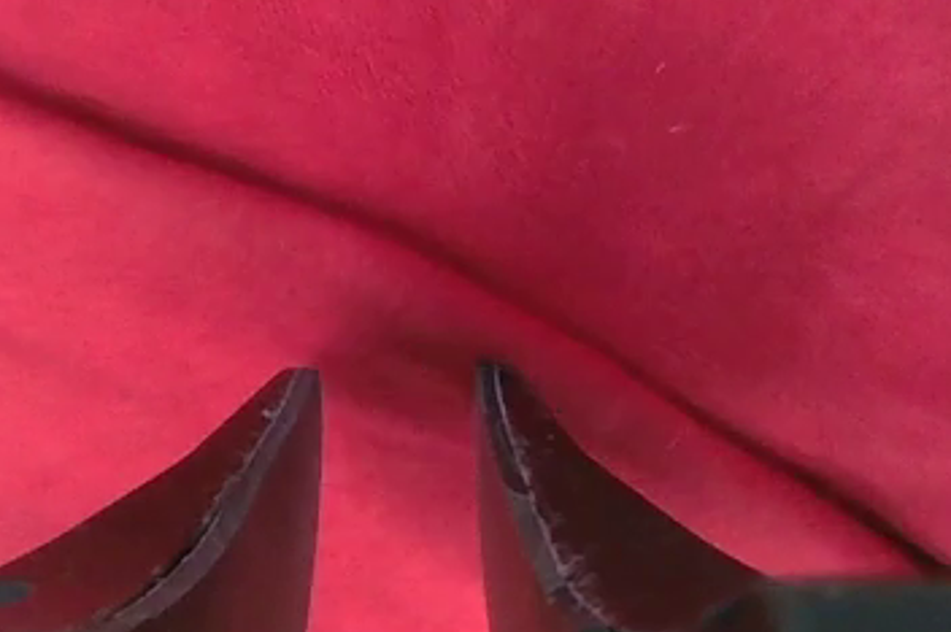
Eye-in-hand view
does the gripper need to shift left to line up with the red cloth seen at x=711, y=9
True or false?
false

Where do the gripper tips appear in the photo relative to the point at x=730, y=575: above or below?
above

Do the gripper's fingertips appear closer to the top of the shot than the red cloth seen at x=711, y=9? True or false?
false

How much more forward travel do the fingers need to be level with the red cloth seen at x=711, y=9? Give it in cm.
1.7

